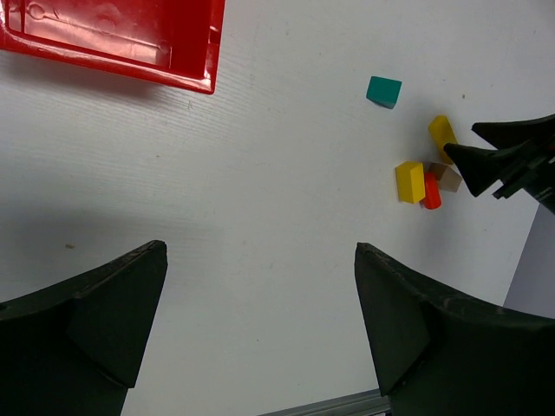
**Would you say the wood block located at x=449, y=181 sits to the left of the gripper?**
Nope

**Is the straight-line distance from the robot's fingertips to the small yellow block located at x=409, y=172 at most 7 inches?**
Nope

